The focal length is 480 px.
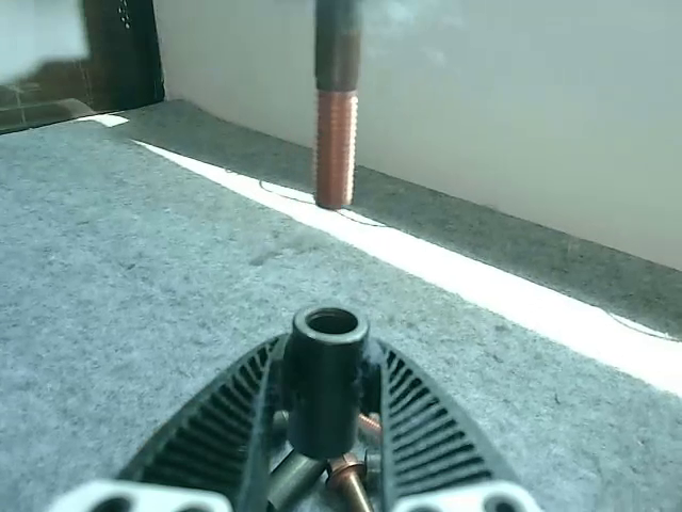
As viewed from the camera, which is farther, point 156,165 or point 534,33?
point 156,165

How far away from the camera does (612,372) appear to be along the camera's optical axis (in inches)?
11.98

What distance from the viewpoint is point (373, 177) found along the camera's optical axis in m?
0.540

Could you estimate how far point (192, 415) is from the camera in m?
0.091

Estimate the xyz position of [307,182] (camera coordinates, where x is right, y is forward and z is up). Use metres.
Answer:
(-0.049, 0.515, 0.079)

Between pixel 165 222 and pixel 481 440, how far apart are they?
0.392 m

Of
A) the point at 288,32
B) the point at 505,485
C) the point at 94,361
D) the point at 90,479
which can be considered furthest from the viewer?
the point at 288,32

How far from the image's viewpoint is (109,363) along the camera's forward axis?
0.930 feet

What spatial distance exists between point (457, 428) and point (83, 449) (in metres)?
0.219

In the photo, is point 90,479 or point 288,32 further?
point 288,32

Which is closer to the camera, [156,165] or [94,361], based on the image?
[94,361]

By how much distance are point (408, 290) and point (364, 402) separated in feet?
0.820

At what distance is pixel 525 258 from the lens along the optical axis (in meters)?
0.414

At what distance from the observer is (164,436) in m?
0.086

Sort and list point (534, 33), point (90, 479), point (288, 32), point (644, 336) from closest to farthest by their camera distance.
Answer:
1. point (90, 479)
2. point (644, 336)
3. point (534, 33)
4. point (288, 32)

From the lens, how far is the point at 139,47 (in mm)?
686

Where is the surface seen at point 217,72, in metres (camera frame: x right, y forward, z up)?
(-0.183, 0.650, 0.249)

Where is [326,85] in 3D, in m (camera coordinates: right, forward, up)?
(-0.006, 0.106, 0.038)

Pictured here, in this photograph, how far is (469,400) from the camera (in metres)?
0.277

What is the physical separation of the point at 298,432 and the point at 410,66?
1.449 feet

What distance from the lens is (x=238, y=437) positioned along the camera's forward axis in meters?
0.089

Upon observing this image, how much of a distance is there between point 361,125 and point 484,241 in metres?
0.208

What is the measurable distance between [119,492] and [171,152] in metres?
0.549
